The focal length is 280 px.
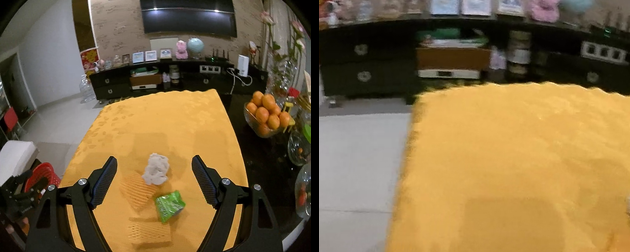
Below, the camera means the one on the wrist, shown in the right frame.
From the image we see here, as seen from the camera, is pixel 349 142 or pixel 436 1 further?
pixel 436 1

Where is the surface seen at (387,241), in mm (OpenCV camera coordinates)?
(-82, 108, 242)

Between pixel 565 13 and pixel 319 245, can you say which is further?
pixel 565 13

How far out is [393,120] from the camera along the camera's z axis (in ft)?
4.202

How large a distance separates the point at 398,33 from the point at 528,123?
1.006 metres

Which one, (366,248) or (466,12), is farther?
(466,12)

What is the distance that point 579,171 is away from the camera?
1.175 feet

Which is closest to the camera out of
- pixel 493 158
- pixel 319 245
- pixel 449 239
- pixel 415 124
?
pixel 449 239

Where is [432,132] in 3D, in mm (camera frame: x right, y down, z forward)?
(-62, 9, 418)

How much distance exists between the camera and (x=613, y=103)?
595 mm

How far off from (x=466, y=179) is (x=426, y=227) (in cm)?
8.5

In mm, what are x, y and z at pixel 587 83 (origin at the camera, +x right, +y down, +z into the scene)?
(555, -231, 1320)

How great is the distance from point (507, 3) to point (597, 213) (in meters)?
1.202

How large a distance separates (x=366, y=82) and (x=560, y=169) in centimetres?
120.7

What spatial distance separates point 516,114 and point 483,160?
0.498ft

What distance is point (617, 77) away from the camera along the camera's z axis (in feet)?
4.284

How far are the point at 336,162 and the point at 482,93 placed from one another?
0.721 m

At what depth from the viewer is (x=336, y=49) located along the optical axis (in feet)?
4.044

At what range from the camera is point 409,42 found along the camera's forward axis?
1285mm

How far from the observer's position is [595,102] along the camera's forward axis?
0.581 m

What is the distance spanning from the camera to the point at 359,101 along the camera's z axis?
1454mm

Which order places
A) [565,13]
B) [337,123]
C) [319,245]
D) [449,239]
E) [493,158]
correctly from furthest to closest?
1. [565,13]
2. [337,123]
3. [319,245]
4. [493,158]
5. [449,239]

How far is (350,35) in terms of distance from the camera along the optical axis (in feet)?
3.988
